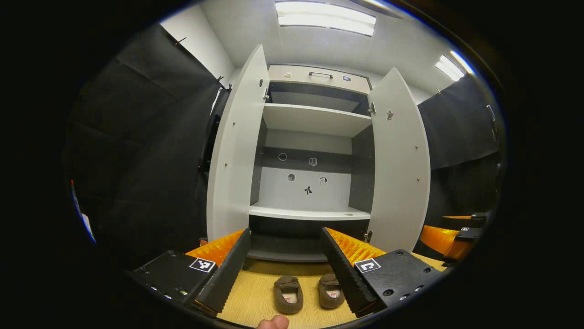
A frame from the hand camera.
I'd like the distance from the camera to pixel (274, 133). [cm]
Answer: 90.5
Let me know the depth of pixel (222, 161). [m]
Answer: 0.282
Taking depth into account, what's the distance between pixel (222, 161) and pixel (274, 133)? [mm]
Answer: 663
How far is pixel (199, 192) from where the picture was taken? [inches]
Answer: 41.6
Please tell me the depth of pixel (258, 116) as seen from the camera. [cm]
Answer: 55.4
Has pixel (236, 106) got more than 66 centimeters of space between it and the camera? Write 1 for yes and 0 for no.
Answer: 0
